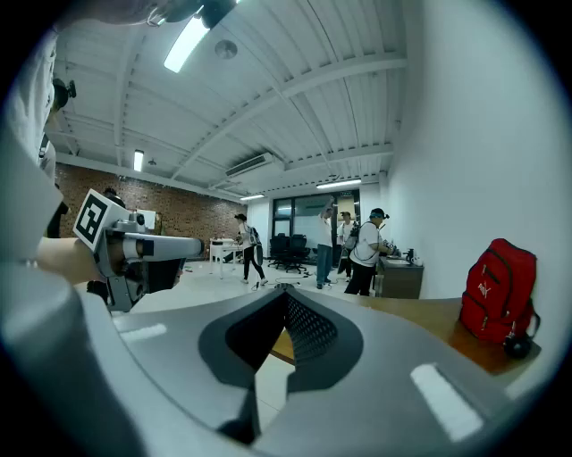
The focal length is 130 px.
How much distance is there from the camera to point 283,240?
4.52 m

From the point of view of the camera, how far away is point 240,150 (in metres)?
2.75

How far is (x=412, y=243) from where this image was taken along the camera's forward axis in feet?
4.89

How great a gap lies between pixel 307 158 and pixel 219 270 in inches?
152.15

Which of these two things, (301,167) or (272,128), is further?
(301,167)

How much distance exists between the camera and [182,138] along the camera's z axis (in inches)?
82.60

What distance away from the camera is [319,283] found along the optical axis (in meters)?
2.59

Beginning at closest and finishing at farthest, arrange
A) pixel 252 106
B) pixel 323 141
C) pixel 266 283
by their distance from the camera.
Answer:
pixel 252 106
pixel 323 141
pixel 266 283

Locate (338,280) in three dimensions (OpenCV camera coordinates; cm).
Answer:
(119.5, 129.2, 290.9)

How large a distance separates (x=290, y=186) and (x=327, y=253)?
306.8 centimetres

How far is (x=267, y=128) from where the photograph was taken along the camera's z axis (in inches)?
83.44

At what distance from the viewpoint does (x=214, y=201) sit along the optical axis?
5023 mm

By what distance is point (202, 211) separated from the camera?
460.5 cm

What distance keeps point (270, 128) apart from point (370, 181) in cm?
316.6

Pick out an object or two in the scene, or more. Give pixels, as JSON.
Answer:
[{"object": "table", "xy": [420, 312]}]

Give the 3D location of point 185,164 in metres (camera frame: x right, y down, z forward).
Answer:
(-2.550, -1.529, 2.772)

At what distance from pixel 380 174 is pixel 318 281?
332.2 cm
